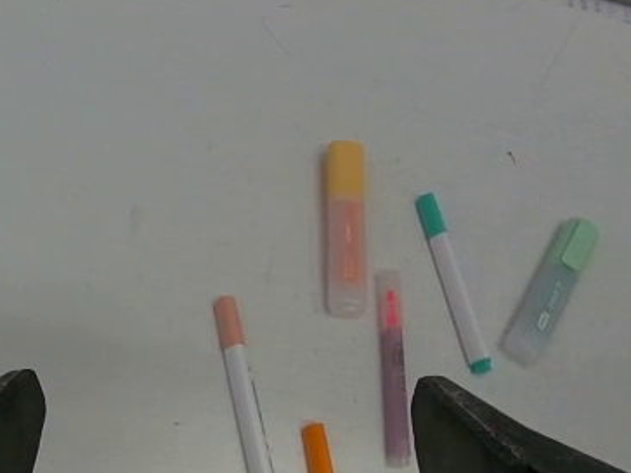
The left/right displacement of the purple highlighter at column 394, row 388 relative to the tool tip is 3.5 inches right.
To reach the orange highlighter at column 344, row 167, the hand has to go right.
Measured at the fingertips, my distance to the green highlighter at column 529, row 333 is 12.7 inches.
